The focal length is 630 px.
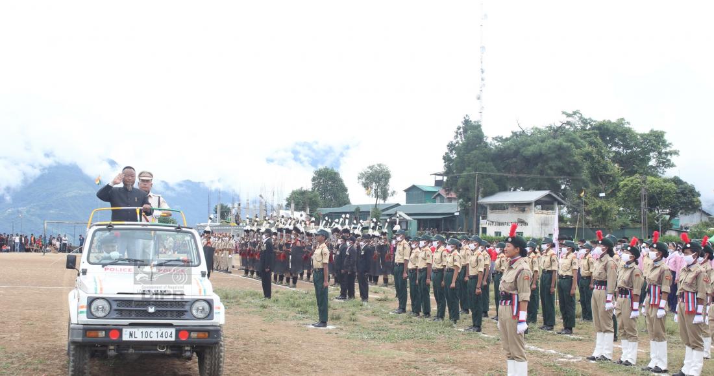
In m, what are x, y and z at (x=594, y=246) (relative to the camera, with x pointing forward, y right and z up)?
(14.61, 5.51, -1.34)

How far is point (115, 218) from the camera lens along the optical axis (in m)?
8.94

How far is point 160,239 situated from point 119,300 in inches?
48.8

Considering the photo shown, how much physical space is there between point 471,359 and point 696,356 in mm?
3101

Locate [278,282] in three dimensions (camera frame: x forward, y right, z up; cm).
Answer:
(2391, -299, -358)

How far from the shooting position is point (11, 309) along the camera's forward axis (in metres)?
13.6

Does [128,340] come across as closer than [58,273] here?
Yes

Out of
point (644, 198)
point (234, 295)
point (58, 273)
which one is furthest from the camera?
point (644, 198)

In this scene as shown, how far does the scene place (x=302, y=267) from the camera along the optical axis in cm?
2262

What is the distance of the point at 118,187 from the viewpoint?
9242 millimetres

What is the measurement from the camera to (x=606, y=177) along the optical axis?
2073 inches

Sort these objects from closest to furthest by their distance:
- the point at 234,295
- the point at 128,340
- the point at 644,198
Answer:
the point at 128,340
the point at 234,295
the point at 644,198

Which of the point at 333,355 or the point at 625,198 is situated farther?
the point at 625,198

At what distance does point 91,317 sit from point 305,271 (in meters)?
23.4

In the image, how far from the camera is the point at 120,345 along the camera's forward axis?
263 inches

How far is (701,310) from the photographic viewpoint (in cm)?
884

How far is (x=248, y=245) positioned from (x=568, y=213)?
3229 centimetres

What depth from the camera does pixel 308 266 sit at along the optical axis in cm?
2419

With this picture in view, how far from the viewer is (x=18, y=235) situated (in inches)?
2126

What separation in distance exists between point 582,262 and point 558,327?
63.6 inches

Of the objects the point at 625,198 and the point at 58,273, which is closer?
the point at 58,273

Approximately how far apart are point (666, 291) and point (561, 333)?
3.83m

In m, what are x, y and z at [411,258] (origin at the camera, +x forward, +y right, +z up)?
(15.15, 1.32, -1.69)
